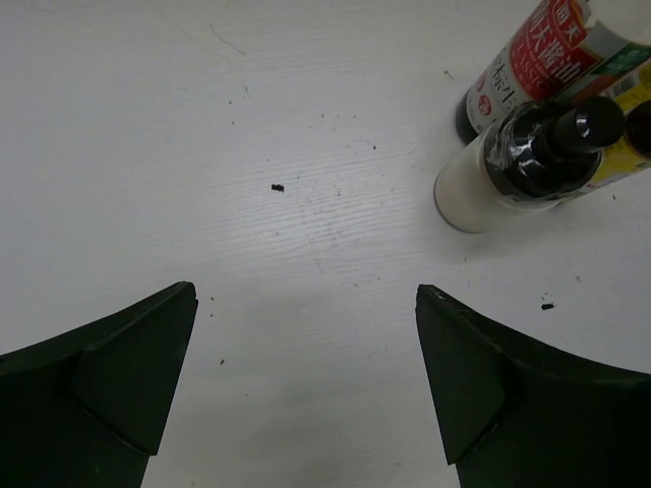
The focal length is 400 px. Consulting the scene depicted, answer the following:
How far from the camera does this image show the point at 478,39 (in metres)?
0.342

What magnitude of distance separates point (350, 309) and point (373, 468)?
11.8 centimetres

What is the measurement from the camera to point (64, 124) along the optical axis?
321mm

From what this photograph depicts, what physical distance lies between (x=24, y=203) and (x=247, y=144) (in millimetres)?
182

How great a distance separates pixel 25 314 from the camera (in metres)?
0.302

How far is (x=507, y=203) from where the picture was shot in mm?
240

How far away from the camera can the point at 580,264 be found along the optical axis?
0.321 metres

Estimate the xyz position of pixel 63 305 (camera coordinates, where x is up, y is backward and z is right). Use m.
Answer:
(-0.044, -0.304, -0.195)

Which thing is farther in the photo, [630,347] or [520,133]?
[630,347]

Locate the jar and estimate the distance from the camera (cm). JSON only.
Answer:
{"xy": [519, 168], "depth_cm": 21.4}

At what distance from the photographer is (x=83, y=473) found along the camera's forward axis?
0.082 metres

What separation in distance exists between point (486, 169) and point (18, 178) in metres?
0.347

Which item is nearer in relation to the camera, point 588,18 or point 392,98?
point 588,18

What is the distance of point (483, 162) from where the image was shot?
23.7 centimetres

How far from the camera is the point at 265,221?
317 millimetres

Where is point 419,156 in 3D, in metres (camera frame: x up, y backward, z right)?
(0.075, -0.328, 0.084)

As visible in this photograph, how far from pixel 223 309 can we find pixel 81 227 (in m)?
0.129

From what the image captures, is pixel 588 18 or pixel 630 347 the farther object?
pixel 630 347
